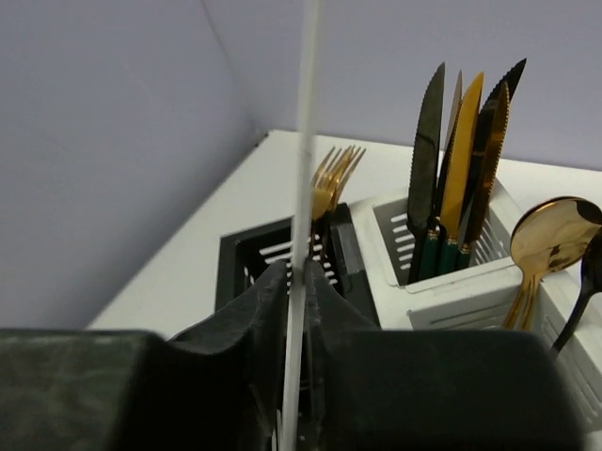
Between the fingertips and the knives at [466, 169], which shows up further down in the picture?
the fingertips

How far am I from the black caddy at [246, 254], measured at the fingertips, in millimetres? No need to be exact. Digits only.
156

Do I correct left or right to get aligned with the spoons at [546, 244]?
right

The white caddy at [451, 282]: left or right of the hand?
right

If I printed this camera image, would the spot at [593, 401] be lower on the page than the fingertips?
yes

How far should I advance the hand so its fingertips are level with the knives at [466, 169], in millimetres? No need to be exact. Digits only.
110

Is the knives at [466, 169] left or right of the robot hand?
right

